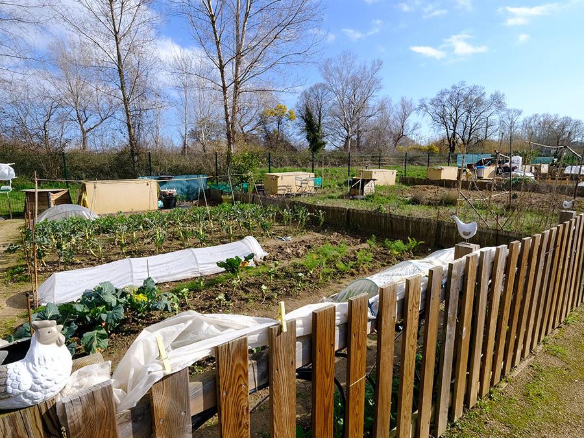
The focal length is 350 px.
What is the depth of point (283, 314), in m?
1.301
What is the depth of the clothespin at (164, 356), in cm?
112.4
